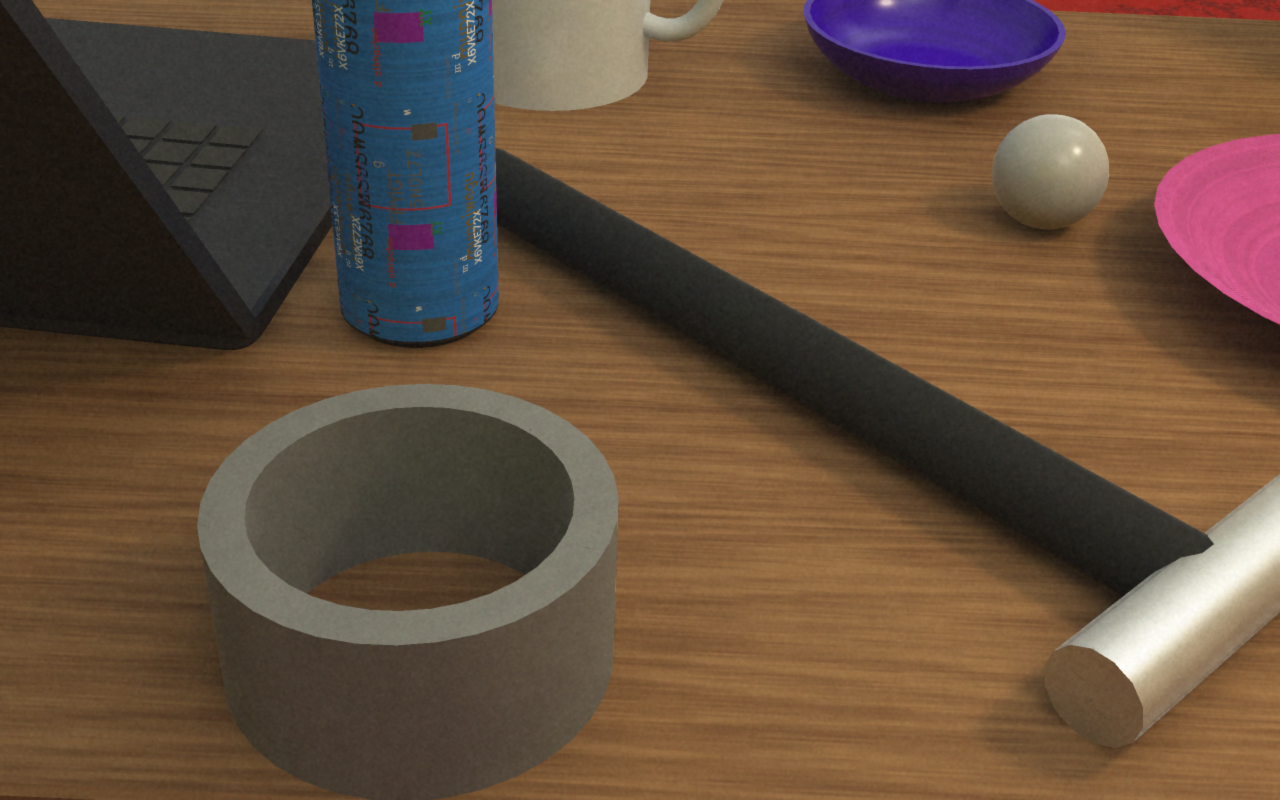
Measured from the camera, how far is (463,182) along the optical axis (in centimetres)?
46.5

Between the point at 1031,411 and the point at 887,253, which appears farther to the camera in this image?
the point at 887,253

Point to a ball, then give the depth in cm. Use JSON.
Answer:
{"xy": [1050, 171], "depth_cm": 55.0}

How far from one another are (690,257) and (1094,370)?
0.452 feet

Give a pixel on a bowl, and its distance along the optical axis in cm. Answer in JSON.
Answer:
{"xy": [936, 44], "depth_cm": 72.0}

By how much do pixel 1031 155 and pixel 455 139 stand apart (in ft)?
0.73

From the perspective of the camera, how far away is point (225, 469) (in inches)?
14.18

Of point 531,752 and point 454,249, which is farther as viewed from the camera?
point 454,249

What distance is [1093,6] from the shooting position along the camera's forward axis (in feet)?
8.63

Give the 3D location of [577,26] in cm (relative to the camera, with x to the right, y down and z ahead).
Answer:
(-2.6, -15.7, 63.4)

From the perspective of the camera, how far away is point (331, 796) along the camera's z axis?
341 mm

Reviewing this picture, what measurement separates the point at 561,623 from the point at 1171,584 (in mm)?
152

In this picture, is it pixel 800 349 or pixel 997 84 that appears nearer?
pixel 800 349

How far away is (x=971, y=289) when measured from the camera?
53.9 centimetres

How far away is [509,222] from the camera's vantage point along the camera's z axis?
54.6 cm

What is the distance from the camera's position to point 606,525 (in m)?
0.35

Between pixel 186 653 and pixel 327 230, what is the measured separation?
21.6 cm

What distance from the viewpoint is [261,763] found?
34.8 cm

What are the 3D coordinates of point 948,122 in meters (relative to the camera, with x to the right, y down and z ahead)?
(0.134, -0.121, 0.657)
